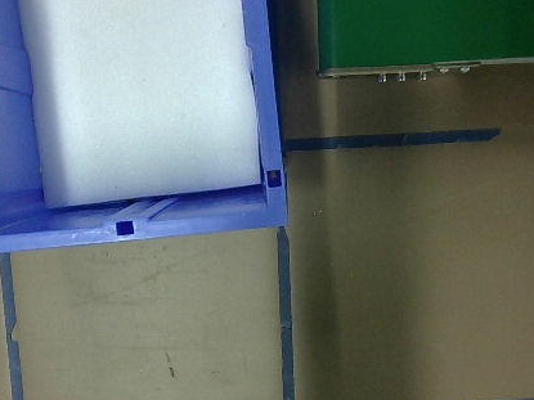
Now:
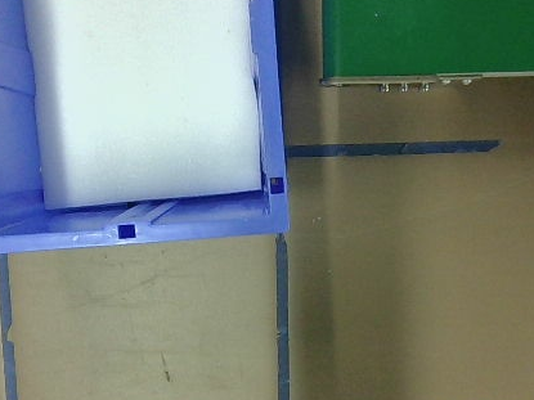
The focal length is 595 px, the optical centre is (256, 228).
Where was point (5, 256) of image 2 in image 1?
[7, 256]
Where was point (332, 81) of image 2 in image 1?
[329, 73]
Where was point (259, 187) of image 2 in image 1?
[258, 181]
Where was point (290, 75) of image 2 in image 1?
[287, 68]
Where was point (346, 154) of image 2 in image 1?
[346, 146]
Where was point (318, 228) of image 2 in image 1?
[319, 221]
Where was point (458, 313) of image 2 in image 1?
[462, 303]
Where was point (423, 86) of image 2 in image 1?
[421, 76]
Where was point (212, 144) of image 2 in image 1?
[211, 139]
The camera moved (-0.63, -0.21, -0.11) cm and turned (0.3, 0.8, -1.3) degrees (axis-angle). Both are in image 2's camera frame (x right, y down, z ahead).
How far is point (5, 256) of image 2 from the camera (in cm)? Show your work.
Same point in image 1: (7, 256)
Lens distortion: small
Corrected for the turn = (7, 256) rotated by (-0.3, -0.8, 1.3) degrees = (-3, 254)
Parallax in x = -3 − 5 = -8 px, too small to triangulate
Depth by eye ≈ 52.2 cm
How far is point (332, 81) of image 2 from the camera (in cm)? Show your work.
Same point in image 1: (329, 73)
Lens distortion: small
Corrected for the turn = (329, 73) rotated by (-0.3, -0.8, 1.3) degrees = (324, 78)
Parallax in x = 324 − 332 = -8 px, too small to triangulate
Depth by eye ≈ 43.4 cm
